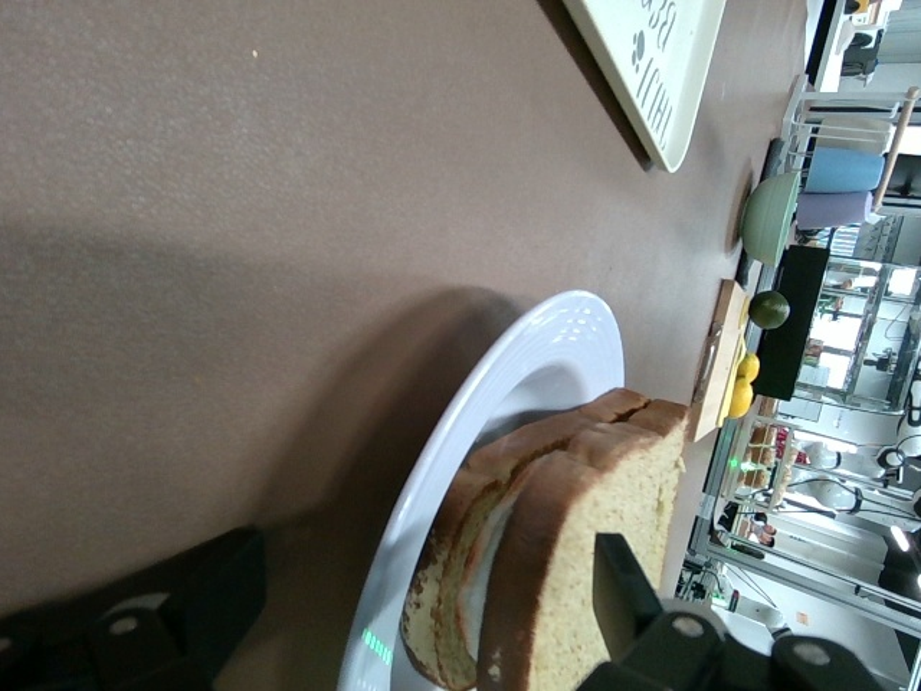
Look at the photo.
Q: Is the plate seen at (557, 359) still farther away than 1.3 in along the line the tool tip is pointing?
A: Yes.
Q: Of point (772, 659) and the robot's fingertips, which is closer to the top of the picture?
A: The robot's fingertips.
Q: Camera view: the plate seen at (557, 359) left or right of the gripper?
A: Right.
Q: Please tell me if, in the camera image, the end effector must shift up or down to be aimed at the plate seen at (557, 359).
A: Up.
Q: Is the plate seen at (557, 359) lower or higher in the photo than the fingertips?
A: Higher.
